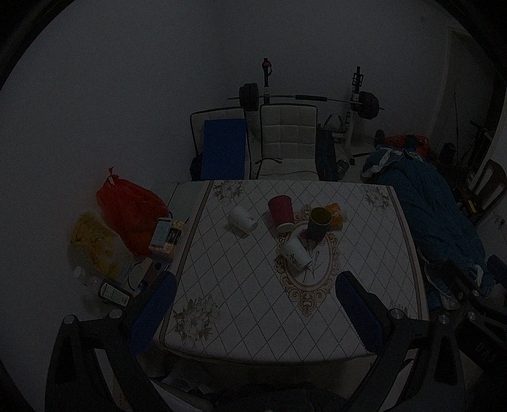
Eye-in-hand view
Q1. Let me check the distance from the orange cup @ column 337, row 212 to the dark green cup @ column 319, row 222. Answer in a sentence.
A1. Measured in 3D, the distance from the orange cup @ column 337, row 212 to the dark green cup @ column 319, row 222 is 77 millimetres.

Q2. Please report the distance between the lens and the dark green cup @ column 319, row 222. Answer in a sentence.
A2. In this image, the depth of the dark green cup @ column 319, row 222 is roughly 601 millimetres.

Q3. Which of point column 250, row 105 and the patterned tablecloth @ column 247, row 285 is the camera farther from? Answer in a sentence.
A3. Ranking point column 250, row 105 and the patterned tablecloth @ column 247, row 285 by depth, the farther comes out as point column 250, row 105.

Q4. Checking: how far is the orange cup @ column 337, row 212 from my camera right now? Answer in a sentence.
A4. From the viewpoint of this photo, the orange cup @ column 337, row 212 is 610 millimetres away.

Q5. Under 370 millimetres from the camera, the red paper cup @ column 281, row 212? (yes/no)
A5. no

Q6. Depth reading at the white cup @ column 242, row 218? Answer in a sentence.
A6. The white cup @ column 242, row 218 is at a depth of 637 millimetres.

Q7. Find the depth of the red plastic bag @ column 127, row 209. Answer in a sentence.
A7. The red plastic bag @ column 127, row 209 appears at a camera distance of 562 millimetres.

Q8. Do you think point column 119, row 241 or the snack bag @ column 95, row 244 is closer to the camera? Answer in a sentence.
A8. Out of point column 119, row 241 and the snack bag @ column 95, row 244, closest to the camera is the snack bag @ column 95, row 244.

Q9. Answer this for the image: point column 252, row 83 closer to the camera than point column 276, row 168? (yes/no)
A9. no

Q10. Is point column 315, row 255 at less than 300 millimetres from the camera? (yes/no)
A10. no

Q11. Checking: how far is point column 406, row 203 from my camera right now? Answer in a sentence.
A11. Relative to the camera, point column 406, row 203 sits at a depth of 1159 millimetres.

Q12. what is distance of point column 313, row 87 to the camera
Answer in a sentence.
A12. From the lens, point column 313, row 87 is about 1792 millimetres away.

